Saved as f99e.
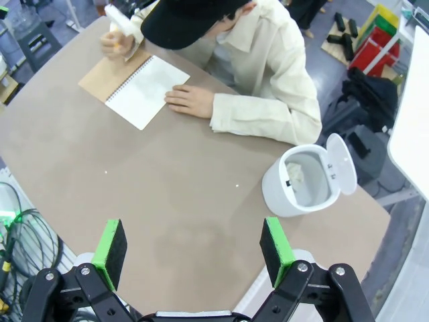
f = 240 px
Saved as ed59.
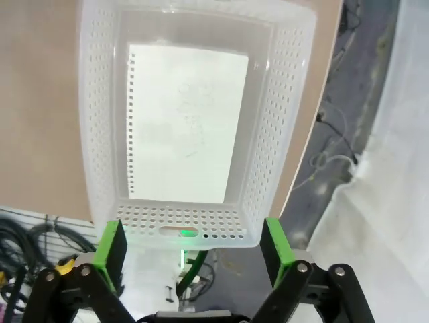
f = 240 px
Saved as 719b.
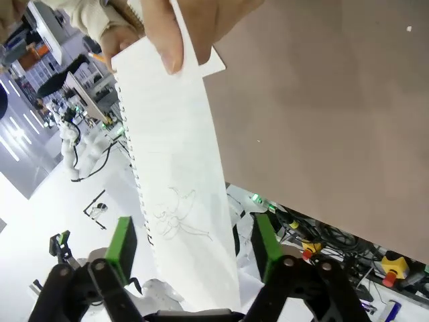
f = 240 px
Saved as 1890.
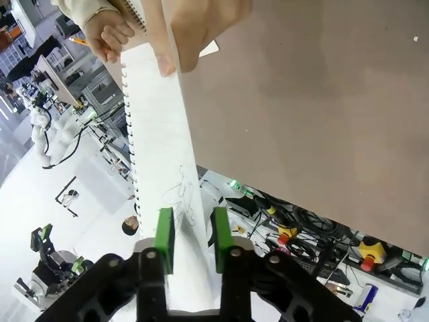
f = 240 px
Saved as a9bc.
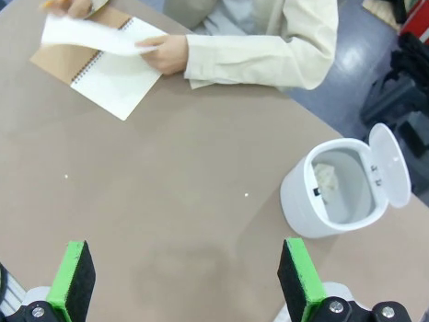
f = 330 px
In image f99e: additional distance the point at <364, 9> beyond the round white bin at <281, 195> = 1799 mm
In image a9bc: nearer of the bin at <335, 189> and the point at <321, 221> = The point at <321, 221>
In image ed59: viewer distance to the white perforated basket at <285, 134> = 245 mm
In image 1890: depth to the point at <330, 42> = 205 mm
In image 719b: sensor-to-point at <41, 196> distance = 2525 mm
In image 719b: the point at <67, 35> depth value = 1437 mm
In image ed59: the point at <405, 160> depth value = 1005 mm
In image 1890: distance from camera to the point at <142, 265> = 93 mm
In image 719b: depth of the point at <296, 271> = 91 mm
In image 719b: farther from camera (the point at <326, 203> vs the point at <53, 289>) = The point at <326, 203>
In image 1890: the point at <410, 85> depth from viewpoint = 172 mm
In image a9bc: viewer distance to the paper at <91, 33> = 552 mm
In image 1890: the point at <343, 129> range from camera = 280 mm
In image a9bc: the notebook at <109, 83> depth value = 625 mm
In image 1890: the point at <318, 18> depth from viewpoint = 193 mm
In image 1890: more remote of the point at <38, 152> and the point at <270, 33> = The point at <38, 152>
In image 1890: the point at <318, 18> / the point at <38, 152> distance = 2444 mm
